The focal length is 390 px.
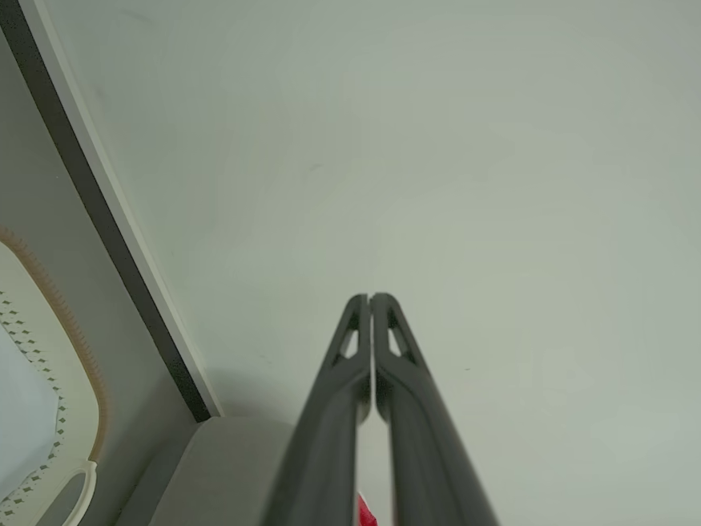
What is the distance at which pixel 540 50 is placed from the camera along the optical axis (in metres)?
0.46

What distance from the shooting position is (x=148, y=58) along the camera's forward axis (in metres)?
0.51

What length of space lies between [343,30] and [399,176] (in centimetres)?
19.3

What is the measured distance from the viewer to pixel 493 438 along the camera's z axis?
0.83 m

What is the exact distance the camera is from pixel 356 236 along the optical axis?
23.98 inches

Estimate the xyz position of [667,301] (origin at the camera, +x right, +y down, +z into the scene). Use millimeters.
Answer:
(518, 62, 608)

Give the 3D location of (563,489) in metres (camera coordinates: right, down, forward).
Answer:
(0.516, 0.548, 0.899)

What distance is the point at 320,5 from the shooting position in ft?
1.50

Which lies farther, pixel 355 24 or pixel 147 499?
pixel 147 499

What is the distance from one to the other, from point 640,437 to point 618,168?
60.9 cm

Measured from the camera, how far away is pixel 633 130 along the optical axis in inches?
19.24

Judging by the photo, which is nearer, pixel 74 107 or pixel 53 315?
pixel 53 315

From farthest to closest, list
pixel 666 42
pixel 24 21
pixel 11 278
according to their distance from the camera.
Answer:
pixel 24 21 → pixel 666 42 → pixel 11 278

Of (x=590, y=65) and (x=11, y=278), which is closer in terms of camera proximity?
(x=11, y=278)

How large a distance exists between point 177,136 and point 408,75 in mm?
326

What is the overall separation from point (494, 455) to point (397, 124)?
2.459 ft

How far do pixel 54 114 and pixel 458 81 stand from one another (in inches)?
21.68

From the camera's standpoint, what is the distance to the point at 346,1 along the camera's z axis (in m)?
0.45

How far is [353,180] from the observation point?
1.850ft

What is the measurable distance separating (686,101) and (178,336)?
2.833ft

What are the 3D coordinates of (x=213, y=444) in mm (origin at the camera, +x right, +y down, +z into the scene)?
(-236, 314, 668)

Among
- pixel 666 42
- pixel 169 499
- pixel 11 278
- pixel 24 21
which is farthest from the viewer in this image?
pixel 169 499

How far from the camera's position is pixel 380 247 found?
0.62 metres
